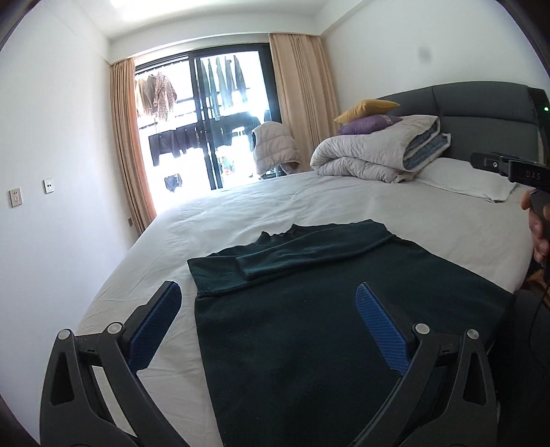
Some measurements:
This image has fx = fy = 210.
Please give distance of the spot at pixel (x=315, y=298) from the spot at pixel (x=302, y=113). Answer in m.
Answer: 2.74 m
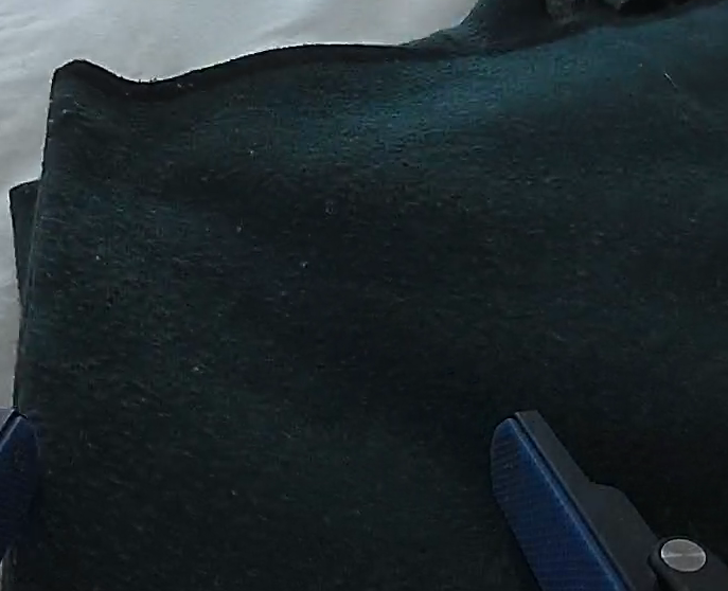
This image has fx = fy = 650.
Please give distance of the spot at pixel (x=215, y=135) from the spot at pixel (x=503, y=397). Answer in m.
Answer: 0.13 m
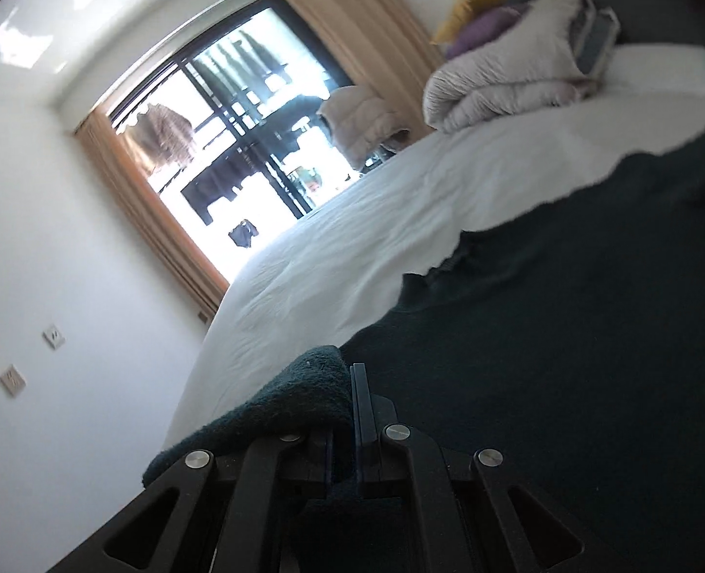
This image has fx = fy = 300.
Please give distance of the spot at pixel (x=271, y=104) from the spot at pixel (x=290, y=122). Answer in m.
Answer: 0.28 m
